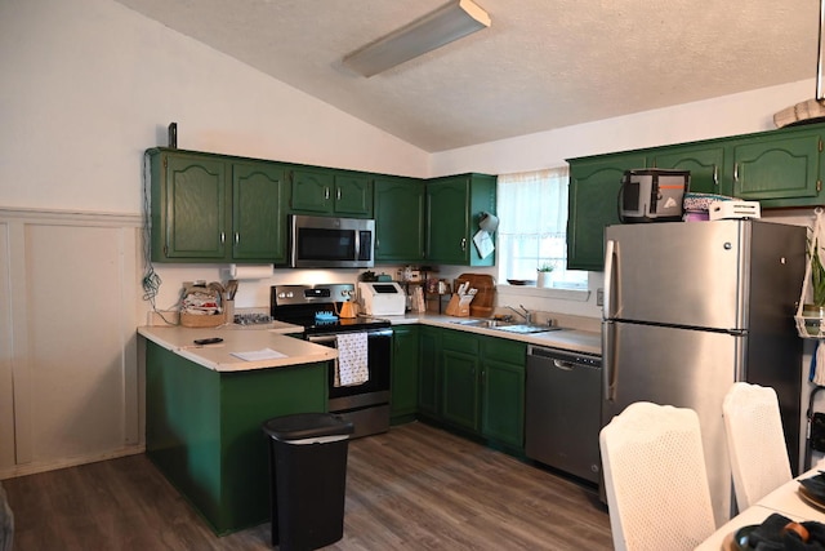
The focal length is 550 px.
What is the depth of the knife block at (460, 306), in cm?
488.9
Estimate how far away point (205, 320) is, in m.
3.880
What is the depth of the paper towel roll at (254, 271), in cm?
418.8
